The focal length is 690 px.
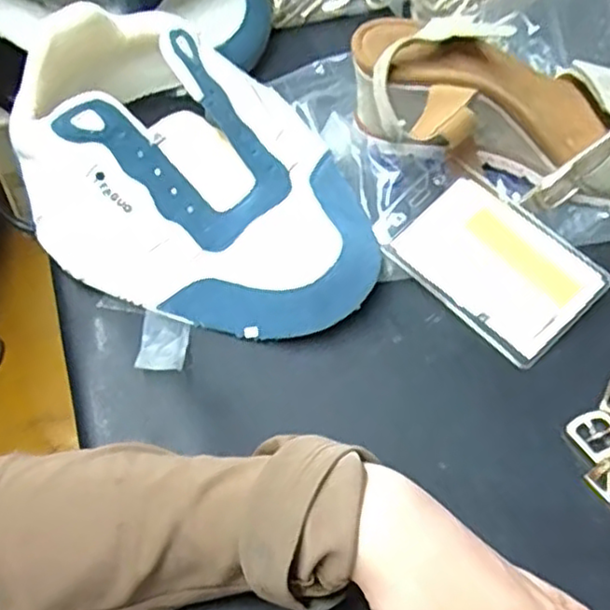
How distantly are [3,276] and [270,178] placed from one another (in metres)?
0.863

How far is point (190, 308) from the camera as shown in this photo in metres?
0.414

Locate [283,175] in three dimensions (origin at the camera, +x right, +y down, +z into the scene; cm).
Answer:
(-1.5, -7.6, 43.6)

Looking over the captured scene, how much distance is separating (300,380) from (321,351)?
0.074 ft

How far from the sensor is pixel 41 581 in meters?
0.291

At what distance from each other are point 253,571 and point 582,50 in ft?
1.366

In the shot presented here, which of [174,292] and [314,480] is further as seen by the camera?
[174,292]

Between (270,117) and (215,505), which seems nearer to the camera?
(215,505)

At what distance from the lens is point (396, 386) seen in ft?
1.300

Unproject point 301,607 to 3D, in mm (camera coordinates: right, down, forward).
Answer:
(-1, 123, 269)

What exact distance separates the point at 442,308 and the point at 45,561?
264mm

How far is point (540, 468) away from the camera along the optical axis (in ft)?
1.229

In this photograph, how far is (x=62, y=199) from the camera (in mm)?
410

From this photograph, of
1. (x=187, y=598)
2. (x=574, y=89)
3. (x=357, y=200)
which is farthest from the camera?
(x=574, y=89)

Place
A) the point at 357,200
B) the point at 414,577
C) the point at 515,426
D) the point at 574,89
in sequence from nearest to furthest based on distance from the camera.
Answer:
the point at 414,577, the point at 515,426, the point at 357,200, the point at 574,89

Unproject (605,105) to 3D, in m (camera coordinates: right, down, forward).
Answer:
(0.178, -0.116, 0.464)

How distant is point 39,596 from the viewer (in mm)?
294

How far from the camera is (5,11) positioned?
0.518 m

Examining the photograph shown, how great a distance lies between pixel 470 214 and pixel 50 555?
309mm

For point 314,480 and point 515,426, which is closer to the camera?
point 314,480

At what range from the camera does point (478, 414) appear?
39.0 cm

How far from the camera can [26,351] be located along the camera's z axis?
1.171m

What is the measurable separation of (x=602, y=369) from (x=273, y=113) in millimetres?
250
